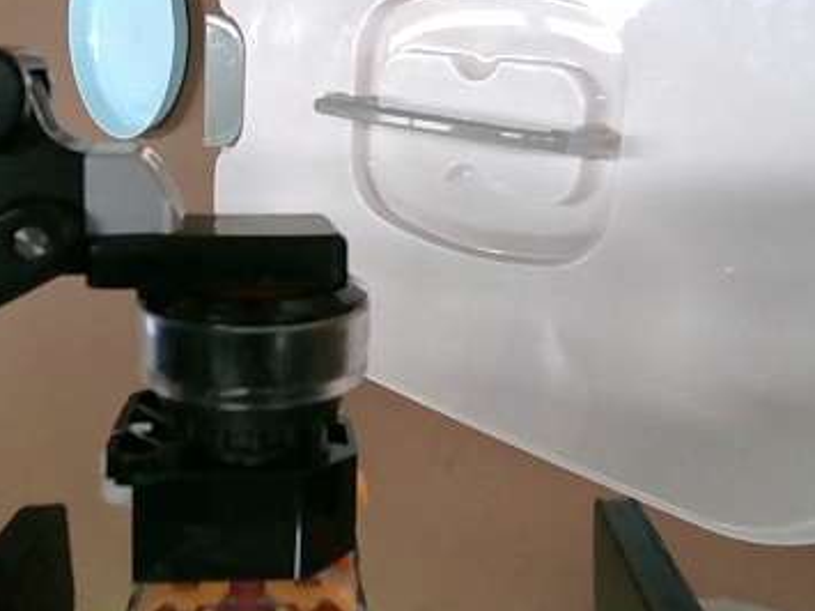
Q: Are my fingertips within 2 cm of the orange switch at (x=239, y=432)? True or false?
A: False.
